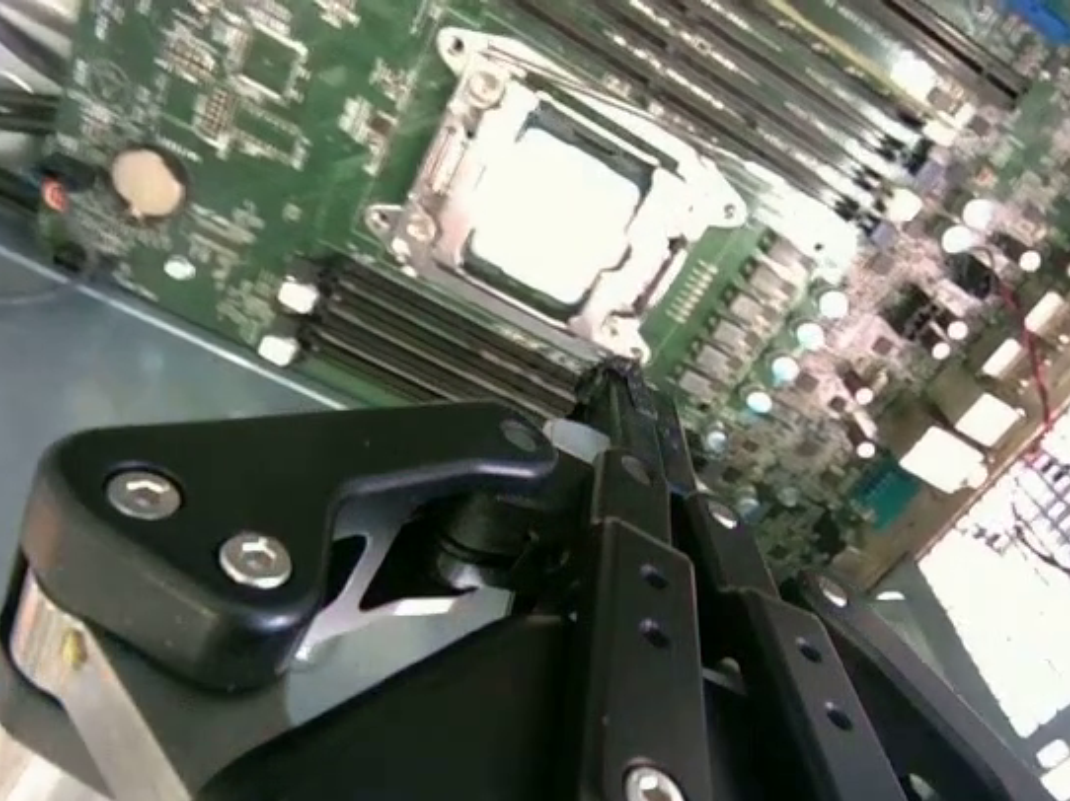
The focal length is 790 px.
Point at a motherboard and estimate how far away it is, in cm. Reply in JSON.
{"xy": [796, 206], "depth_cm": 24.5}
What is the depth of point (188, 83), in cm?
22.8
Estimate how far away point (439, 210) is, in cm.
24.1
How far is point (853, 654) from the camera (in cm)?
10.9
